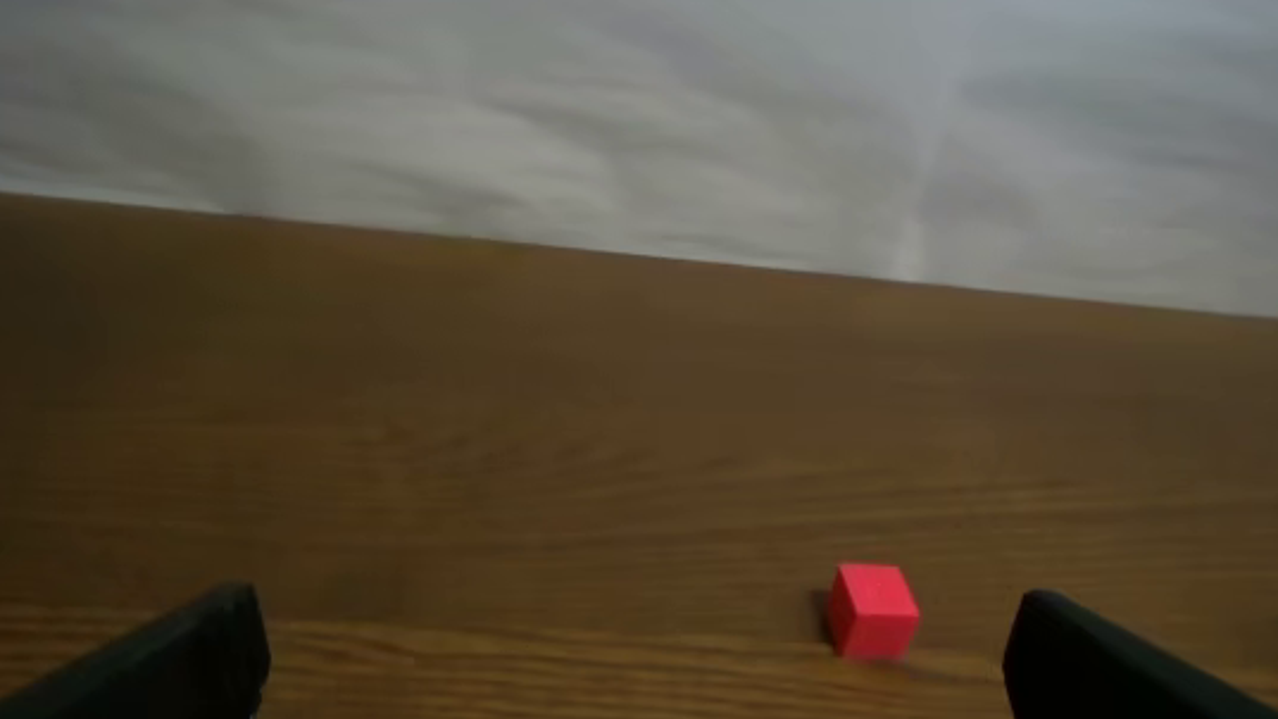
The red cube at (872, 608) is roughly 3.6 cm across.
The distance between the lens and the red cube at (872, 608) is 30.4 cm.
